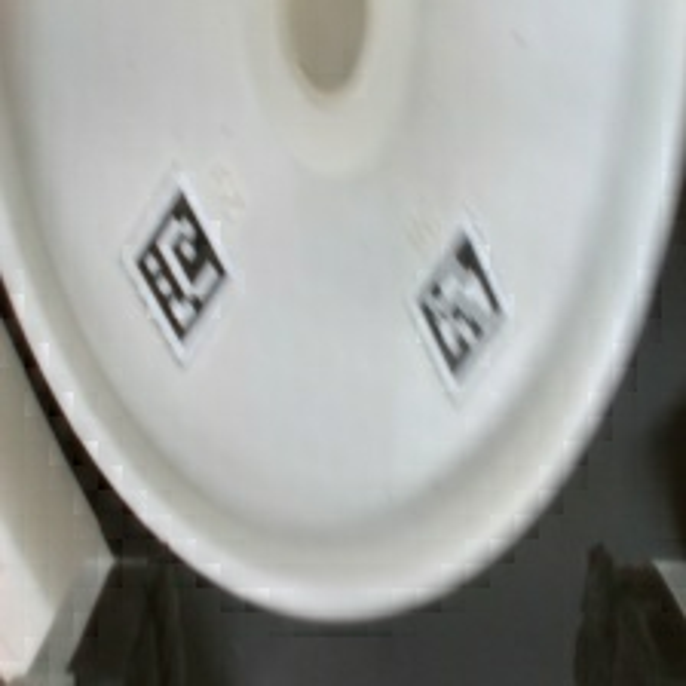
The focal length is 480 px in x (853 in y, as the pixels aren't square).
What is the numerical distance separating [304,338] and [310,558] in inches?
1.75

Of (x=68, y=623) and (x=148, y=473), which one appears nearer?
(x=68, y=623)

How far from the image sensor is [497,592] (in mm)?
176

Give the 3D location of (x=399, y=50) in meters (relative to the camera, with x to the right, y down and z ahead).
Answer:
(0.015, -0.048, 0.143)

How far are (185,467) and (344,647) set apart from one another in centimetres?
6.8

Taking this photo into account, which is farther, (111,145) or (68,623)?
(111,145)

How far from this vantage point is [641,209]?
0.153m

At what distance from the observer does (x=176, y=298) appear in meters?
0.152

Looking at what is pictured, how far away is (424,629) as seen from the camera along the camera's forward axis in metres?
0.177

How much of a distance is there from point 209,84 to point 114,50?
0.090 ft

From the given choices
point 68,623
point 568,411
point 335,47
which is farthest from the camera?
point 568,411

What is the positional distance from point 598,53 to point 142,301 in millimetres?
143

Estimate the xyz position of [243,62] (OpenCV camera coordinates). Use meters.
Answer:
(-0.030, -0.045, 0.141)

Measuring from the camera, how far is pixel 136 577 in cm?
7.5

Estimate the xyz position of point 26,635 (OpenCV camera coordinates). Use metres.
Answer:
(-0.095, 0.049, 0.143)

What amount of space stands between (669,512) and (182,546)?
0.172m

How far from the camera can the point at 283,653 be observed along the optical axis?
17.6cm

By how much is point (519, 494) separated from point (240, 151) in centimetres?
11.3

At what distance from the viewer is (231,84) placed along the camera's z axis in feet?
0.467

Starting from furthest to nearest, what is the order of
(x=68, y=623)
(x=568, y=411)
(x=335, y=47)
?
1. (x=568, y=411)
2. (x=335, y=47)
3. (x=68, y=623)

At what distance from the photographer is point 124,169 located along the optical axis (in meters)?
0.146

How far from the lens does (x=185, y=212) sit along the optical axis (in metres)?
0.148

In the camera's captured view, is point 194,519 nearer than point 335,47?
No
